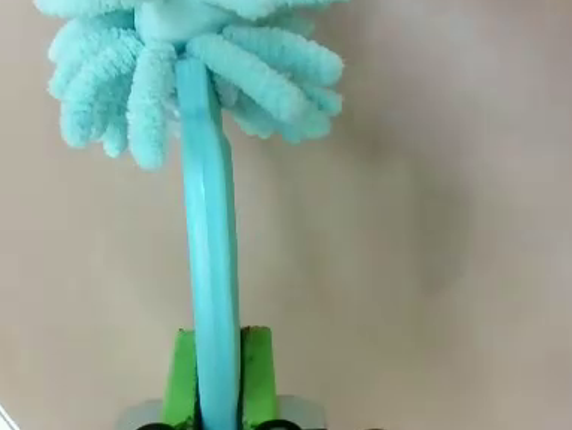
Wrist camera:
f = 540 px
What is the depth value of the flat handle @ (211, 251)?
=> Approximately 108 mm.
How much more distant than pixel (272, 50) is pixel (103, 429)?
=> Approximately 188 mm.
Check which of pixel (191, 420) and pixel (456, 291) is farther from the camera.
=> Pixel (456, 291).
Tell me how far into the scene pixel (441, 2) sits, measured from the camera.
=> Approximately 223 mm.
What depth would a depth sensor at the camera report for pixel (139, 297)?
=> Approximately 269 mm.
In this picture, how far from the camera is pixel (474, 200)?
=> Approximately 237 mm.
